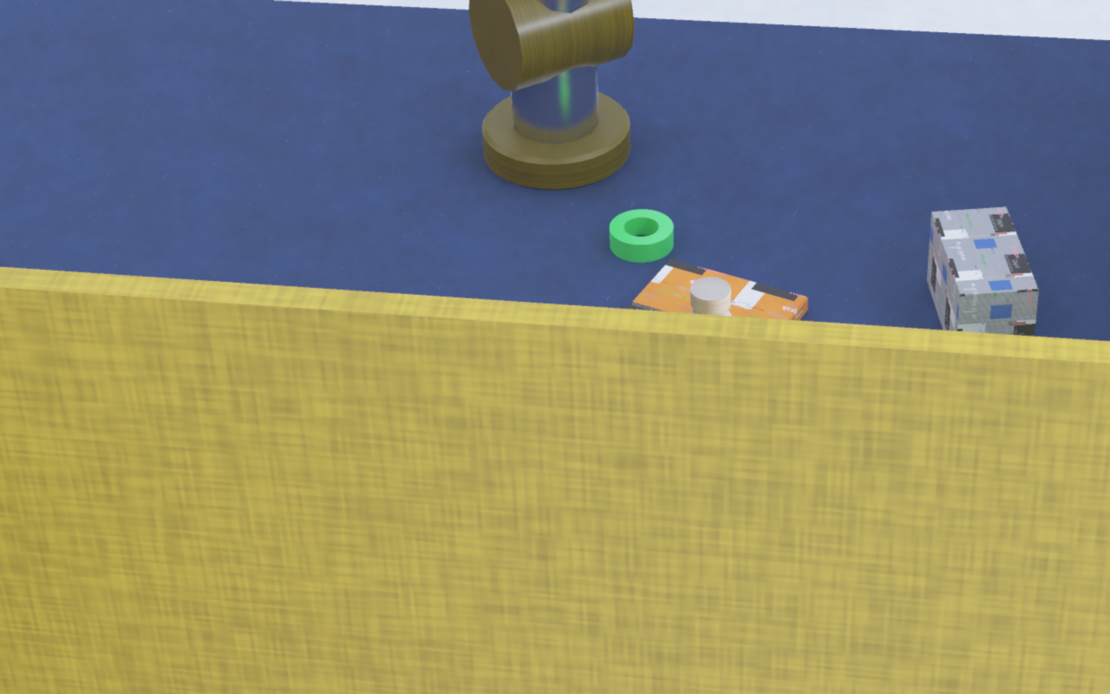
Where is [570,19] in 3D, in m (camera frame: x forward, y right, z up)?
(2.154, 0.014, 0.297)

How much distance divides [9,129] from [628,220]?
653 mm

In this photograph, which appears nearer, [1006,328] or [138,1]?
[1006,328]

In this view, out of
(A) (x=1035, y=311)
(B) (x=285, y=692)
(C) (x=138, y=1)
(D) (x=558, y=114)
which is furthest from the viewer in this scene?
(C) (x=138, y=1)

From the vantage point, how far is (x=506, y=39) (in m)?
2.16

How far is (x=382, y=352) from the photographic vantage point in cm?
134.8

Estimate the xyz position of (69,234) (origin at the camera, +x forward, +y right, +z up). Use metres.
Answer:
(2.209, -0.451, 0.104)

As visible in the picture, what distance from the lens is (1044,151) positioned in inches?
88.95

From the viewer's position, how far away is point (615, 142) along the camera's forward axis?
2.24m

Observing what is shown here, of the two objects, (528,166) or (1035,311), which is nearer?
(1035,311)

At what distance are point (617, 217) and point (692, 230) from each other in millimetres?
71

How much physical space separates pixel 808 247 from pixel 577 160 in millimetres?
236

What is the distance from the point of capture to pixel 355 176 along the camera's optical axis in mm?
2271

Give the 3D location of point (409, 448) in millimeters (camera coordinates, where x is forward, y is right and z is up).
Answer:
(1388, -85, -60)

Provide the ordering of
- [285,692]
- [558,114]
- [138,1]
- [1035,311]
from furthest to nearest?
[138,1] > [558,114] > [1035,311] > [285,692]

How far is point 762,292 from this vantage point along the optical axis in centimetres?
206.8

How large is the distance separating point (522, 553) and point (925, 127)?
101.4 cm

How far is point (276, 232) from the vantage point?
7.215 ft

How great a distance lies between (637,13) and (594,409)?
2573 mm

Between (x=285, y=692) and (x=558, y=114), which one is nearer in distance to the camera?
(x=285, y=692)

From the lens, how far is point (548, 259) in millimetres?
2145

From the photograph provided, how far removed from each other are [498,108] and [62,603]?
2.991 ft

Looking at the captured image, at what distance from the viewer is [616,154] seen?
224.3 centimetres
